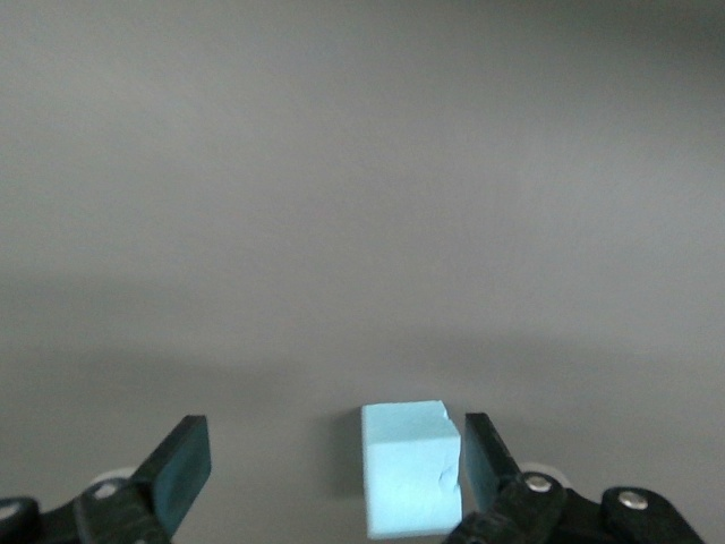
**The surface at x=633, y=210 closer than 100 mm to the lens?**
no

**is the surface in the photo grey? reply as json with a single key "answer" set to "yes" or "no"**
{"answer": "yes"}

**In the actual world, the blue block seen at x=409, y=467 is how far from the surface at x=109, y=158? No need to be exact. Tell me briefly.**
Close to 283 mm.

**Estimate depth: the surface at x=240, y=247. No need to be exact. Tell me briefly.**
Its depth is about 312 mm.

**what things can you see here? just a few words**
light blue block, black gripper fingers, grey surface

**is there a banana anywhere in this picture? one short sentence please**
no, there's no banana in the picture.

